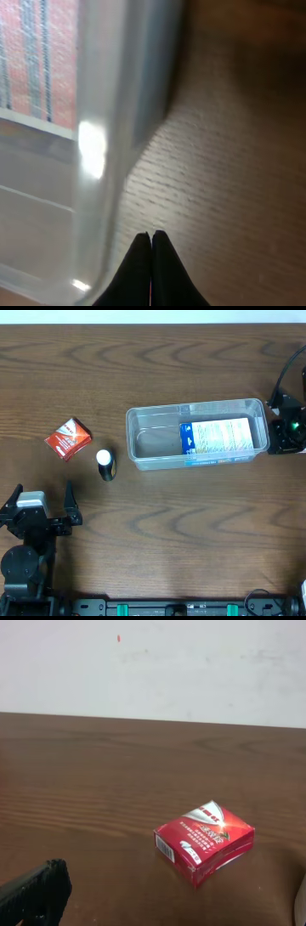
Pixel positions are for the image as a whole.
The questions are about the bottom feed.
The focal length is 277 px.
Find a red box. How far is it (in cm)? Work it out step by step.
Location: (205, 842)
Opposite edges: (170, 861), (235, 815)
Span in pixels = √((235 − 170)² + (861 − 815)²) = 80 px
True span ≈ 8.6 cm
Depth = focal length × true span / span in pixels = 277 × 8.6 / 80 = 29.8 cm
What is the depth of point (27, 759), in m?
0.48
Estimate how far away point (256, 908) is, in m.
0.26
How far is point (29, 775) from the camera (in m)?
0.43
